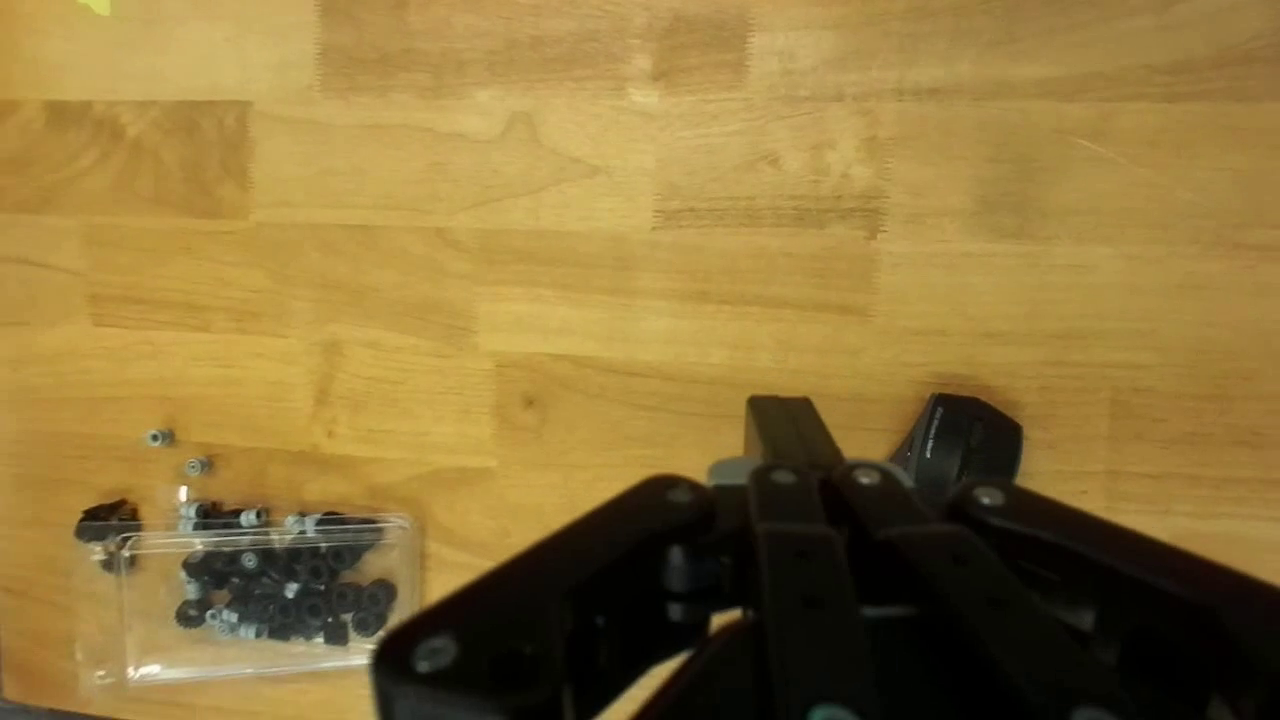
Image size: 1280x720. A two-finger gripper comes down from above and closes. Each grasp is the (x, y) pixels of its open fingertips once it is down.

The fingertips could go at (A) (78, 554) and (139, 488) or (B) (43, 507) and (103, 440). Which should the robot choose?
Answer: A

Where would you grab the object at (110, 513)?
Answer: [[97, 491], [124, 554]]

